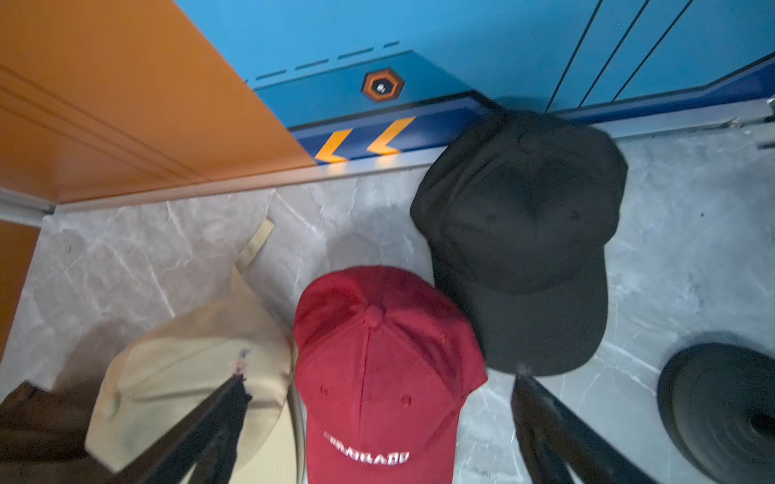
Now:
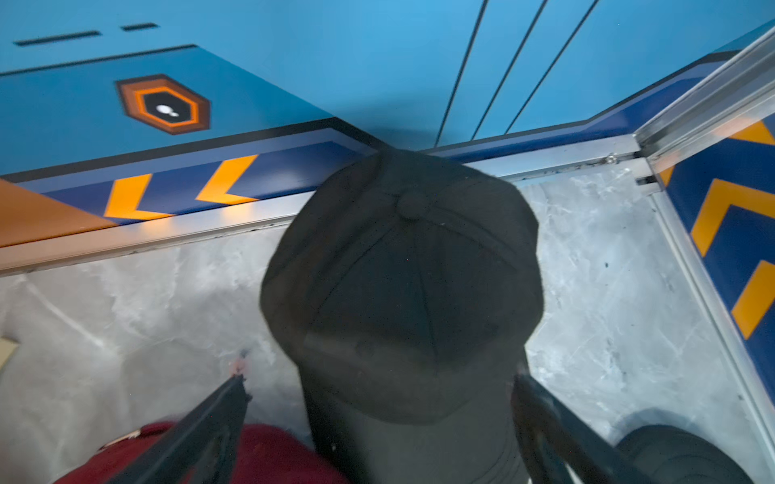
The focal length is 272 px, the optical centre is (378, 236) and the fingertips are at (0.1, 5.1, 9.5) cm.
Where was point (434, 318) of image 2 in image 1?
[537, 206]
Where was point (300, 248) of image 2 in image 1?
[447, 172]
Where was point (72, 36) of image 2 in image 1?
[362, 51]
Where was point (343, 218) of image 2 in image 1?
[481, 150]
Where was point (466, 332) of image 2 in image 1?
[558, 215]
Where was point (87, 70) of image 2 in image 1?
[357, 68]
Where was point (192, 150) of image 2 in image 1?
[381, 113]
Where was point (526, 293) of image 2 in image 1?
[606, 201]
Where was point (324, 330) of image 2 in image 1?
[466, 211]
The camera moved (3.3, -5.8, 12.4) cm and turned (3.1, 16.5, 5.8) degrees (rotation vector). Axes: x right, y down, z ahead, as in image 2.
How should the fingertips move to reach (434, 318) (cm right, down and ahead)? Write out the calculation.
Same point in image 1: (537, 206)
Lens distortion: small
Corrected for the turn = (537, 206) rotated by (-3.1, -16.5, -5.8) degrees = (442, 213)
Parallax in y = 213 - 318 = -105 px
Pixels from centre = 213 - 236 = -23 px
Depth = (focal length × move down - pixels from centre × move ahead) / parallax = (272 × (-5.8) - (-23) × 12.4) / (-105) = (-1577.6 - (-285.2)) / (-105) = -1292.4 / (-105) = 12.3 cm
Right of the camera ≈ 2.5 cm
Down from the camera ≈ 3.5 cm
Offset = (right, down, depth) - fingertips = (2.5, 3.5, 12.3) - (0.1, 5.1, 9.5) = (2.4, -1.6, 2.8) cm
Between the fingers? no
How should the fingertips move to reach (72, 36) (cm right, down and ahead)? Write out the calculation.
Same point in image 1: (362, 51)
Lens distortion: small
Corrected for the turn = (362, 51) rotated by (-3.1, -16.5, -5.8) degrees = (263, 66)
Parallax in x = 263 - 72 = 191 px
Pixels from centre = 263 - 378 = -115 px
Depth = (focal length × move right - pixels from centre × move ahead) / parallax = (272 × 3.3 - (-115) × 12.4) / 191 = (897.6 - (-1426)) / 191 = 2323.6 / 191 = 12.2 cm
Right of the camera ≈ -13.8 cm
Down from the camera ≈ -8.4 cm
Offset = (right, down, depth) - fingertips = (-13.8, -8.4, 12.2) - (0.1, 5.1, 9.5) = (-13.9, -13.5, 2.7) cm
Between the fingers? no
